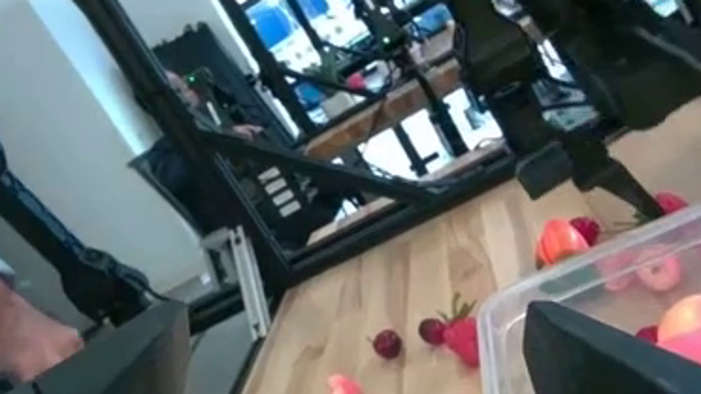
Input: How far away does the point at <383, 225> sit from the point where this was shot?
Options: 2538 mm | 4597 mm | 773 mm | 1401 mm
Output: 773 mm
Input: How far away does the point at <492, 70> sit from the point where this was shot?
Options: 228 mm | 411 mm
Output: 411 mm
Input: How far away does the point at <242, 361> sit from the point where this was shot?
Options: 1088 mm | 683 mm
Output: 683 mm
